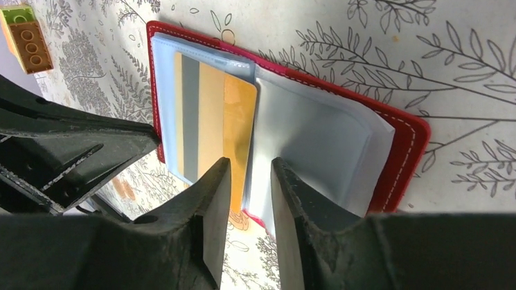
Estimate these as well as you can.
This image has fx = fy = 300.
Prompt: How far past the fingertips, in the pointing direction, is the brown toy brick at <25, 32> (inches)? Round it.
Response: 10 inches

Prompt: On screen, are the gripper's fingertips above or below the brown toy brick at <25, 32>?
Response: Below

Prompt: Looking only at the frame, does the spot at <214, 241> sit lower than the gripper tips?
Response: Yes

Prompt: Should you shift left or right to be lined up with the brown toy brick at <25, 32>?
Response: Left

